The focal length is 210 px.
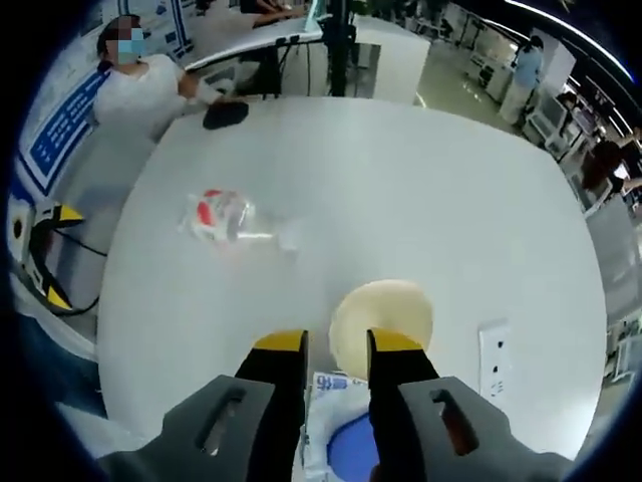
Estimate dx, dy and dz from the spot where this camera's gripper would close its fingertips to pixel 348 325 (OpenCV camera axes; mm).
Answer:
(-1, 3, -2)

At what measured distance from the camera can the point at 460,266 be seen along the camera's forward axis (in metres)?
0.228

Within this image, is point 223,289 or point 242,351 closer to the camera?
point 242,351

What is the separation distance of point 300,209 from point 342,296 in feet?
0.379

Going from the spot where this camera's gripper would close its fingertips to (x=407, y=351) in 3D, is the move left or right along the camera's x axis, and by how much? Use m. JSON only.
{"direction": "right", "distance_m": 0.023}

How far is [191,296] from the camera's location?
199 mm

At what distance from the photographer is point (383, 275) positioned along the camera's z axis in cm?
22.2

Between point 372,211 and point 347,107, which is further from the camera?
point 347,107

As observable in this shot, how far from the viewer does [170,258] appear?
0.716 ft

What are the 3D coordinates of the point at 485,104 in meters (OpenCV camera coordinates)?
(2.363, -2.018, 2.190)

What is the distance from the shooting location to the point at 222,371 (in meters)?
0.166

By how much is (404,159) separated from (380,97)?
1700mm

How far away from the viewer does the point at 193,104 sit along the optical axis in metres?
0.569

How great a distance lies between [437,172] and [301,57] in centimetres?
153.7

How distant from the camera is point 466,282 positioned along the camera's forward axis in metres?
0.218

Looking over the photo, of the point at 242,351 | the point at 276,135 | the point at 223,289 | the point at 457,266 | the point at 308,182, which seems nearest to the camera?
the point at 242,351

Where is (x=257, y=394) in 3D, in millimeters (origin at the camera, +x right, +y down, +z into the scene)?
(-25, 53, 53)

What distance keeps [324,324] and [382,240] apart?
11.4 cm

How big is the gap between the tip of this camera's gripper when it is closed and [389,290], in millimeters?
32

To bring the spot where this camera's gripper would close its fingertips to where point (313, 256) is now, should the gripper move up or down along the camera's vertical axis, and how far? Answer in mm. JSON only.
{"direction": "up", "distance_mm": 32}

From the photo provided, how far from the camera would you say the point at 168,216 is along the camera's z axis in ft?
0.808

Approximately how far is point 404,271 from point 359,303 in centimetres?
11.4

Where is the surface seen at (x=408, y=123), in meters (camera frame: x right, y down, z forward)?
(0.149, -0.219, 0.356)

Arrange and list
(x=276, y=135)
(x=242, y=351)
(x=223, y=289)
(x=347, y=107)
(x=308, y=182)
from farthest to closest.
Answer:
(x=347, y=107) > (x=276, y=135) > (x=308, y=182) > (x=223, y=289) > (x=242, y=351)

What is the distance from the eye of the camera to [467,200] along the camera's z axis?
0.275m

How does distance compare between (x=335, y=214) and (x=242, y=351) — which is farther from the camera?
(x=335, y=214)

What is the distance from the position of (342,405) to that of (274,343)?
0.132 m
